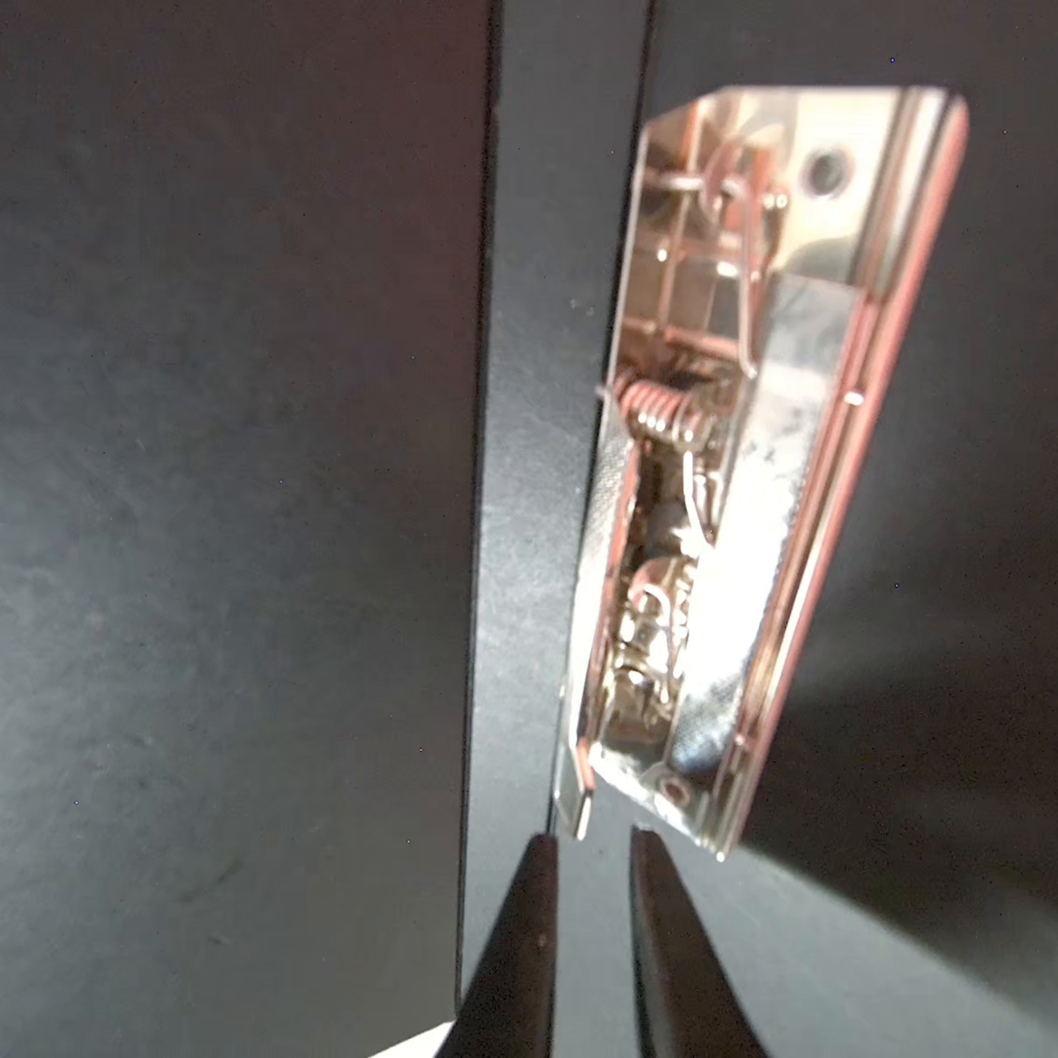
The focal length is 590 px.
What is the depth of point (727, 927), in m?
0.104
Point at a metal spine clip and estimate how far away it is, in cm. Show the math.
Pixel: (717, 478)
Edge pixels: (701, 847), (809, 87)
Apparent size = sqrt((809 - 701)^2 + (847 - 87)^2) = 768 px
Actual size ≈ 10.3 cm
Distance = focal length * actual size / apparent size = 590 * 10.3 / 768 = 7.9 cm
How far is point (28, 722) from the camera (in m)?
0.080
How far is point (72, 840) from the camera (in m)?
0.085
